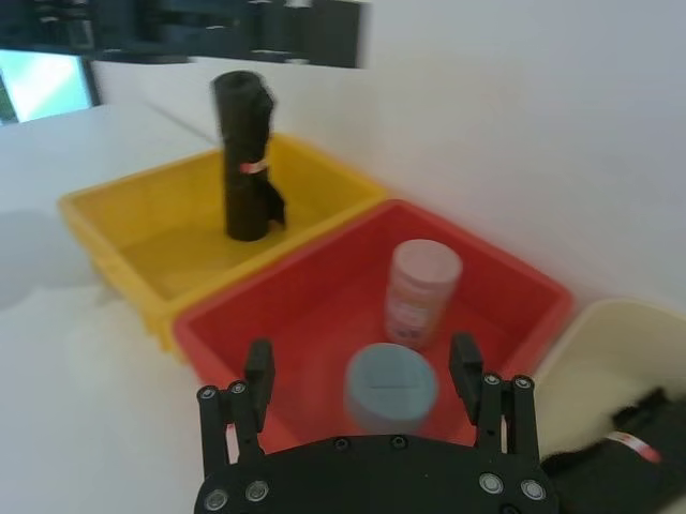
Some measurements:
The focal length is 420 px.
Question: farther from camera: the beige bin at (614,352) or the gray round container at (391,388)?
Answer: the beige bin

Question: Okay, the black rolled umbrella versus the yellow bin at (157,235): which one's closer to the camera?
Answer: the black rolled umbrella

